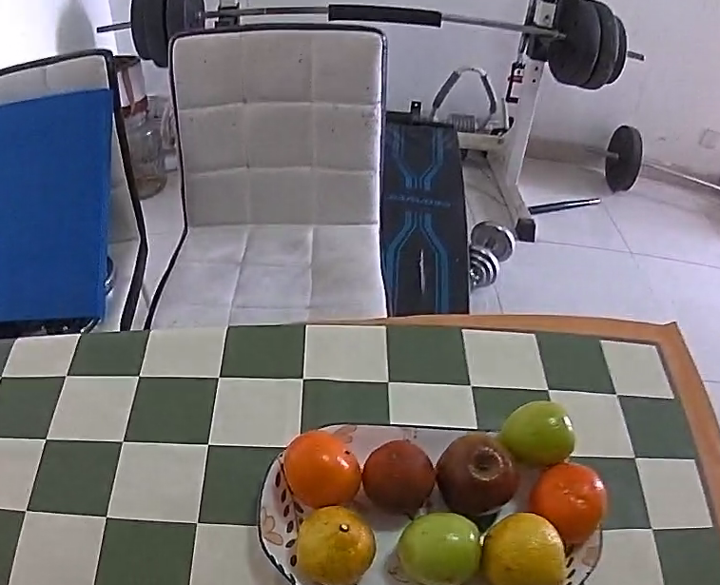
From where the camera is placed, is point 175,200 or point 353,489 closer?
point 353,489

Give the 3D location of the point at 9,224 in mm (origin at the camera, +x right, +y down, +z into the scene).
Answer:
(-627, -159, 932)

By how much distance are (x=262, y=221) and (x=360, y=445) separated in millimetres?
809

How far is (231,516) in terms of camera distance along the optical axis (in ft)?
1.414

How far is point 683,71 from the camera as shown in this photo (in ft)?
6.943

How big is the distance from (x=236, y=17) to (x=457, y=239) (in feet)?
3.204

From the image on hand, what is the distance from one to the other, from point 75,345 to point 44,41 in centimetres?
132.8

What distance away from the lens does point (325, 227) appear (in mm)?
1203

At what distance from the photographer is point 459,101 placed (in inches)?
84.97

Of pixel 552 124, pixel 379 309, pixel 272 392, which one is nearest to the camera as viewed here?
pixel 272 392

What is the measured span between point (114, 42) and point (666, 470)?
217.1 cm

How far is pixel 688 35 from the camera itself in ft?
6.562

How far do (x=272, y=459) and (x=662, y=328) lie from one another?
1.562 ft

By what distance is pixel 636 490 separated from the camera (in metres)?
0.472

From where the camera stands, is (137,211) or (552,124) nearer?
(137,211)

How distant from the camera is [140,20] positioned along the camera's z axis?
149.5cm

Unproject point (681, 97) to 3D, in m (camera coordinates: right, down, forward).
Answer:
(1.387, -0.941, 2.200)

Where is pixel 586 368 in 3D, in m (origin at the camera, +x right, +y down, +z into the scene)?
(0.236, 0.069, 0.574)

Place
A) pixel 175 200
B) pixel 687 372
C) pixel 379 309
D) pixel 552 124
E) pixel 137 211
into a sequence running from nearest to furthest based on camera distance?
1. pixel 687 372
2. pixel 379 309
3. pixel 137 211
4. pixel 175 200
5. pixel 552 124

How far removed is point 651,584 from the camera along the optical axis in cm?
40.5

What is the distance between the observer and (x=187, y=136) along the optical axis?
1.082 meters

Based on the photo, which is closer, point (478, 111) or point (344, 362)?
point (344, 362)

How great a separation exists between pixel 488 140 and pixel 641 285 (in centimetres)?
78.5
